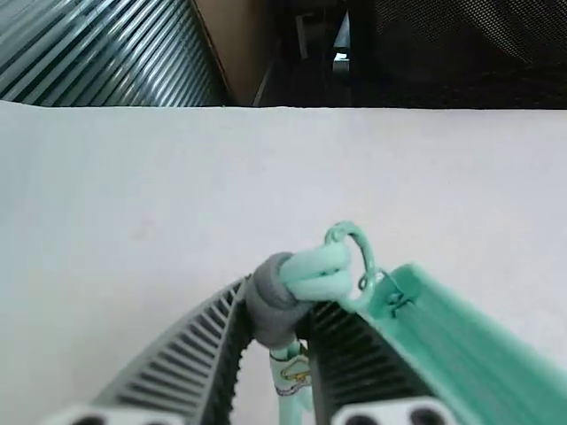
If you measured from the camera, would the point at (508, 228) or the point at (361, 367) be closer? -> point at (361, 367)
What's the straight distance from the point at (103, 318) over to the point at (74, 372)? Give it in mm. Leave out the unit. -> 33
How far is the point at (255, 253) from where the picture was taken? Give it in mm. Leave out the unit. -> 271
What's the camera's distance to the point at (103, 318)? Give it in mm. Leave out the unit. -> 252
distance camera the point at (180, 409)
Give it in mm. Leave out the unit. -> 82
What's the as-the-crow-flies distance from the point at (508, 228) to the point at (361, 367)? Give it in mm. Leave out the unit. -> 220
